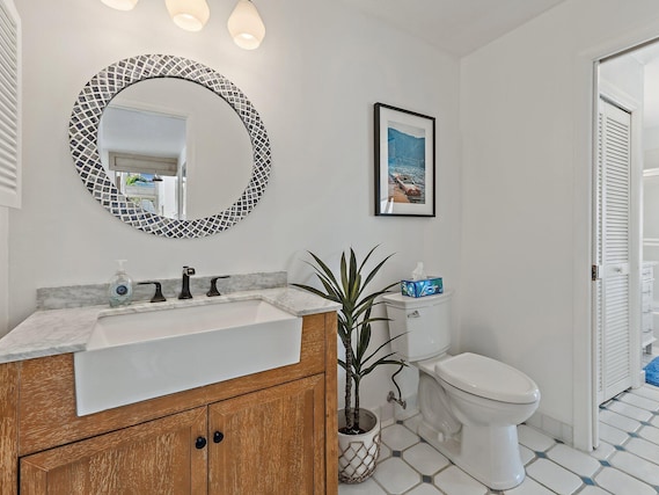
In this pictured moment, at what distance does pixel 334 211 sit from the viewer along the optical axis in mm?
1829

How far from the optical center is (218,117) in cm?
150

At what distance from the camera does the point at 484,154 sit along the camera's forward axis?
2.22 m

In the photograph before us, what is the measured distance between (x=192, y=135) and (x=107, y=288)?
71 centimetres

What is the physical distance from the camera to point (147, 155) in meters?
1.39

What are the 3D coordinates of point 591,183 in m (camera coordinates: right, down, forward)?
(1.37, -0.33, 1.71)

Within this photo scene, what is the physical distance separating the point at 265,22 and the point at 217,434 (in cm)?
174

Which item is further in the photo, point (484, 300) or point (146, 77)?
point (484, 300)

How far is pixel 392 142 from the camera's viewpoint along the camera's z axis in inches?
78.8

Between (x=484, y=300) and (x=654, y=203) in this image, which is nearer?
(x=484, y=300)

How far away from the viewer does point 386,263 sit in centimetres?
202

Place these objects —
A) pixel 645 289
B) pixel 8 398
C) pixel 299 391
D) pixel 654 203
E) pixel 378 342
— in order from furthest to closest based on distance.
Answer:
pixel 654 203, pixel 645 289, pixel 378 342, pixel 299 391, pixel 8 398

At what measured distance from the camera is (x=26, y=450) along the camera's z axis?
2.63 feet

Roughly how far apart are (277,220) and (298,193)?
19cm

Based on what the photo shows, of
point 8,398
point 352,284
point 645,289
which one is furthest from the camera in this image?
point 645,289

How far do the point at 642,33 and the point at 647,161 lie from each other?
3.35 meters

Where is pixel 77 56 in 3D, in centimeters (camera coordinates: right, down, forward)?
(-92, -70, 126)

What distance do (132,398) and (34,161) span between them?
927mm

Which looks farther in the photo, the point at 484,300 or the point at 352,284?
the point at 484,300

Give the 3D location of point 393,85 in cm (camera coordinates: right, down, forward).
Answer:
(39, -99, 203)

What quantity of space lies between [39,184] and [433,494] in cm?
198

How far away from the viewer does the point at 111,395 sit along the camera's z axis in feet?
2.82

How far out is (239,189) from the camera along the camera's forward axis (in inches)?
61.1
